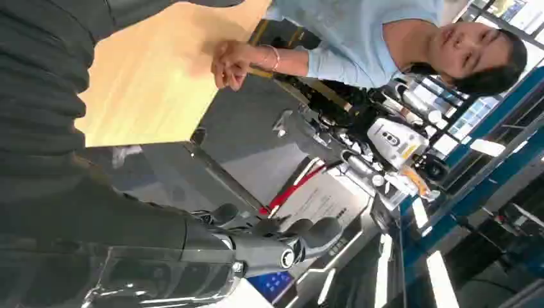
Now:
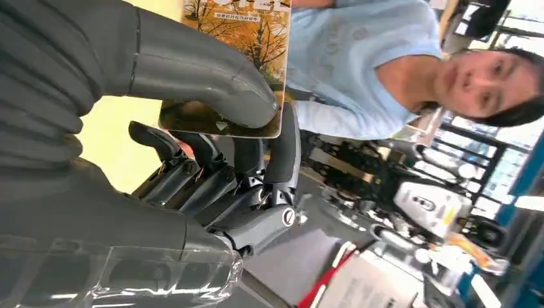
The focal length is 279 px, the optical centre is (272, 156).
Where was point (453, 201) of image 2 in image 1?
[415, 141]
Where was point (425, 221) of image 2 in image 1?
[387, 153]
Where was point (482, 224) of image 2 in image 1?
[431, 162]
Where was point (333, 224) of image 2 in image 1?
[309, 143]
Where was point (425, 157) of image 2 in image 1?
[404, 98]
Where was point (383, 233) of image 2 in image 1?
[351, 158]
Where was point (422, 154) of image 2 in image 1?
[402, 95]
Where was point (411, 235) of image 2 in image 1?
[374, 161]
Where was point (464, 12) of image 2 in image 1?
out of view
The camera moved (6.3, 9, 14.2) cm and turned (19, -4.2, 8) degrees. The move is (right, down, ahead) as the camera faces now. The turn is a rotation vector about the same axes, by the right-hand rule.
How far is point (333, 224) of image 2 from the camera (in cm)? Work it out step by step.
Same point in image 1: (309, 143)
Lens distortion: small
Without the rotation = (309, 143) rotated by (-19, 4.2, -8) degrees = (336, 231)
Shift in y = 231 - 224 = 7 px, too small to triangulate
Estimated depth ≈ 324.5 cm
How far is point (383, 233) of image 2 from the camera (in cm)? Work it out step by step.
Same point in image 1: (351, 158)
Lens distortion: small
Without the rotation = (351, 158) rotated by (-19, 4.2, -8) degrees = (385, 241)
Shift in y = 241 - 233 = 8 px, too small to triangulate
Estimated depth ≈ 175.0 cm
